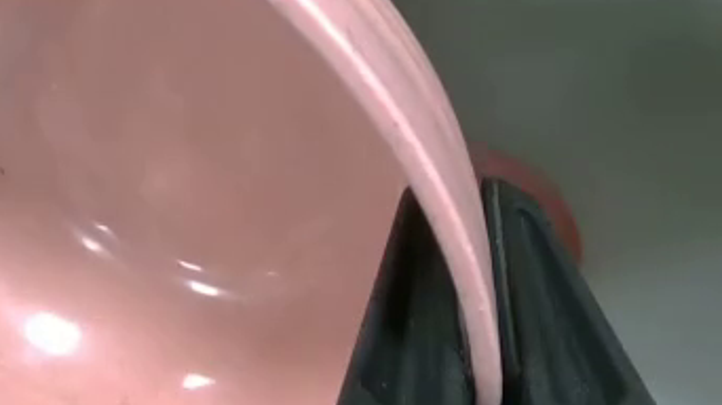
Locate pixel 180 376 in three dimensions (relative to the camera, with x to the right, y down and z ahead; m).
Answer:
(-0.042, 0.042, 0.165)

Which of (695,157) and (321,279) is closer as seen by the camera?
(321,279)

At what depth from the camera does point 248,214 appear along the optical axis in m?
0.16

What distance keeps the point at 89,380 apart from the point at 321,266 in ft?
0.21

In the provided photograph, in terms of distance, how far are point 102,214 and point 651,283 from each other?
32.3 cm

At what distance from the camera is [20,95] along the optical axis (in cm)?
15.2

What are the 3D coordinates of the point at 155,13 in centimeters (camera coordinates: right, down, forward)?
(-3.9, -3.6, 13.6)

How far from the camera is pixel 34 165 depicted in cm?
15.9

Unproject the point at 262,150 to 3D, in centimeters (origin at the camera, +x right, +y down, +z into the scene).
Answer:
(-2.0, -1.1, 14.6)

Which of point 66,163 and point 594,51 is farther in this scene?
point 594,51

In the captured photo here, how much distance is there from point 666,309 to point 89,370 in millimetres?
315

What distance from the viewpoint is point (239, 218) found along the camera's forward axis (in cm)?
15.8

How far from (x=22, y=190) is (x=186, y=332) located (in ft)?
0.16

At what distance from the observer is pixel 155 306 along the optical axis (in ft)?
0.55

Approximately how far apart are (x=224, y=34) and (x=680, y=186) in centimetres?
40.3

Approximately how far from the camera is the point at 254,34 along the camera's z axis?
5.13 inches

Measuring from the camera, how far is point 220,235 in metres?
0.16

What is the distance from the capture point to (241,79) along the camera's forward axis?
13.9cm

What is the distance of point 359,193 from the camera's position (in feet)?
0.45

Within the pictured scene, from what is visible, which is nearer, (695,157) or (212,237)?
(212,237)

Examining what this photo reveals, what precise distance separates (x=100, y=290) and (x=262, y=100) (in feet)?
0.21
